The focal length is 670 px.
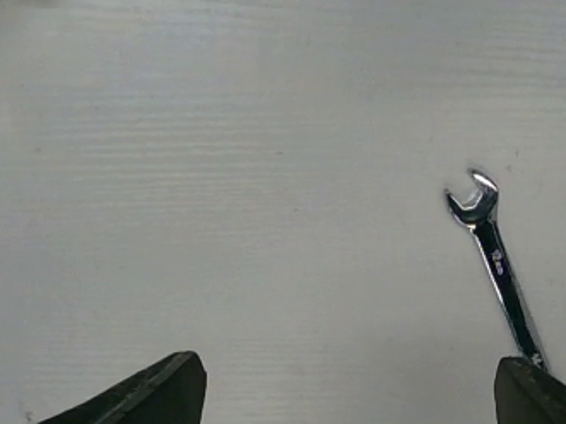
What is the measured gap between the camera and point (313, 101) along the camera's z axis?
0.301 metres

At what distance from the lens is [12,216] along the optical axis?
0.309m

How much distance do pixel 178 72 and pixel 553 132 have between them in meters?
0.169

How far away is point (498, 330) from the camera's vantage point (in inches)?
12.34

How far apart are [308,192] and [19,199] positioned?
12.5 centimetres

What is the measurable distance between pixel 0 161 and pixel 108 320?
0.268ft

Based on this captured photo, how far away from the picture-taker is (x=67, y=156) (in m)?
0.306

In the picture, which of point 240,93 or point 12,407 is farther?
point 12,407

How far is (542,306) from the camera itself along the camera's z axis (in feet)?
1.021

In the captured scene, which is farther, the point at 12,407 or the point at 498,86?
the point at 12,407

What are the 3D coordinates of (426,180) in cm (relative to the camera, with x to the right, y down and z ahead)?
(6.6, -1.4, 30.4)

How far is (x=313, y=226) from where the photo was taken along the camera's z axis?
308mm

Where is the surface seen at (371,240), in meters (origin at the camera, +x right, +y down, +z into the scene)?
(0.041, 0.013, 0.308)

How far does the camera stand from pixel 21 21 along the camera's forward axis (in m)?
0.299

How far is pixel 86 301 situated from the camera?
12.37 inches

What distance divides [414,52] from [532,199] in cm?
8.7

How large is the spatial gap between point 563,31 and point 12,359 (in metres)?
0.291

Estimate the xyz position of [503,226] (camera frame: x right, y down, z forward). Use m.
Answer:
(0.104, 0.006, 0.307)

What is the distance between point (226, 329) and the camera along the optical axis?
1.033 ft

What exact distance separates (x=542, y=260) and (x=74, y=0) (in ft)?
0.771
